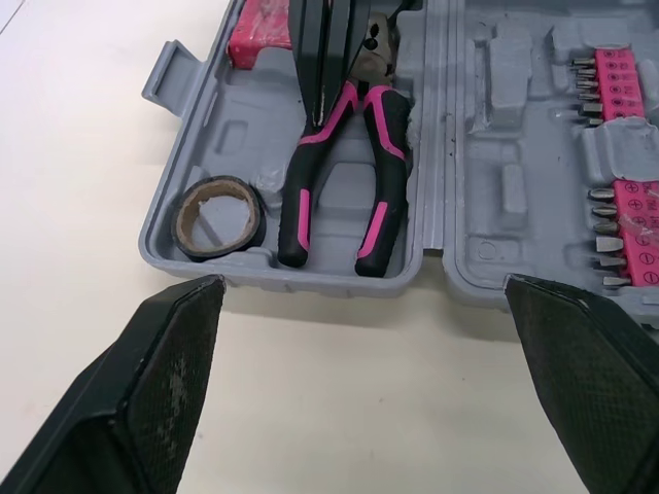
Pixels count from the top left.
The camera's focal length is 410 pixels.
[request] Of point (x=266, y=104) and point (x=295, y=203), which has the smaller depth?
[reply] Point (x=295, y=203)
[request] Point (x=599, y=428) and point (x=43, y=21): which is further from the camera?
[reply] Point (x=43, y=21)
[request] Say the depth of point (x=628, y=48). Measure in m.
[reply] 0.191 meters
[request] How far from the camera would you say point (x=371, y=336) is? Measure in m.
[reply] 0.164 meters
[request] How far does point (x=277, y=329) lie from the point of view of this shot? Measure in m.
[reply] 0.169 meters
